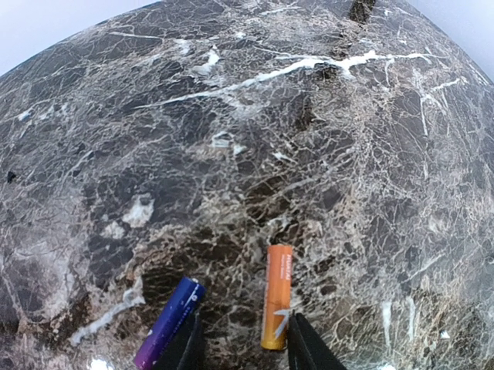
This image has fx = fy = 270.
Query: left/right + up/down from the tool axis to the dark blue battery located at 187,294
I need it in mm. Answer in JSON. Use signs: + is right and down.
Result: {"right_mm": -23, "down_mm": -8}
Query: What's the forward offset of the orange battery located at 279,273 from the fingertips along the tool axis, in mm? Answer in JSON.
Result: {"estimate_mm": 16}
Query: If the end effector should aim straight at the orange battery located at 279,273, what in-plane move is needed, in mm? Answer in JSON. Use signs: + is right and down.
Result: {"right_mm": 13, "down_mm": -14}
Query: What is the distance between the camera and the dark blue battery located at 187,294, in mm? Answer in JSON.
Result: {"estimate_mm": 98}
